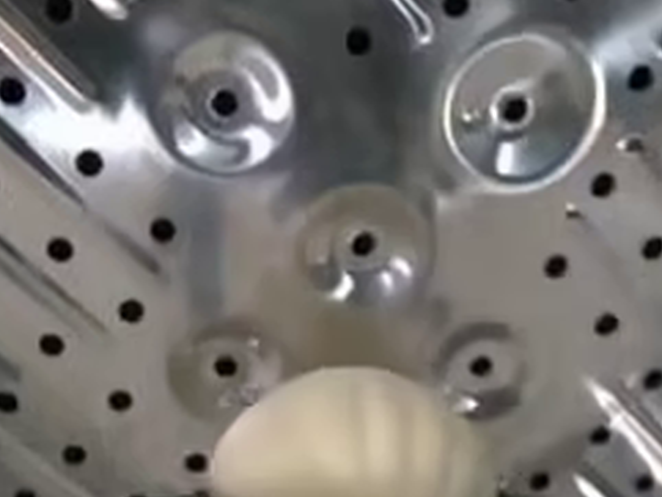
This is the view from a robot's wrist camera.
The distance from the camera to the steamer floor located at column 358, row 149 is 229 mm.
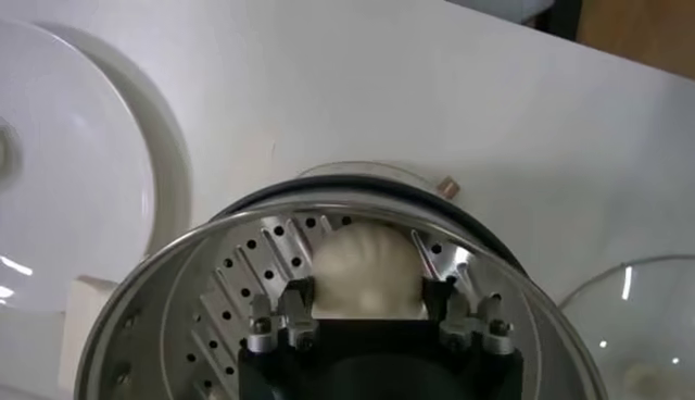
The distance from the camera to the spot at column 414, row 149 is 374 mm.
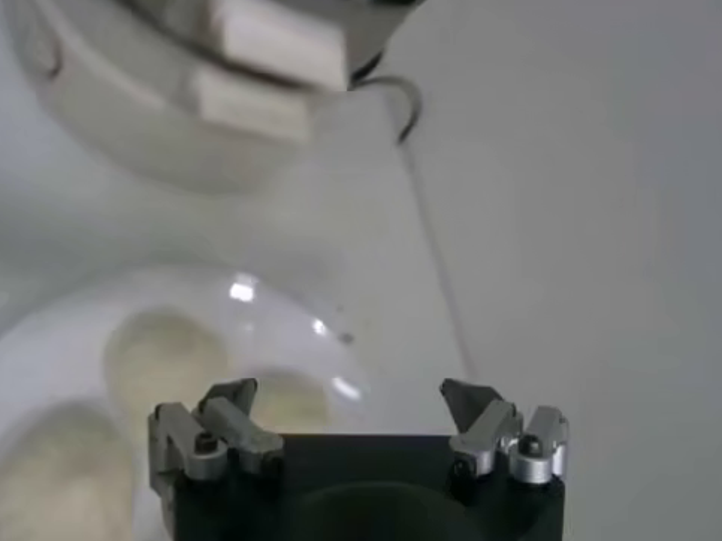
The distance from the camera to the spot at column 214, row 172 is 427 mm.
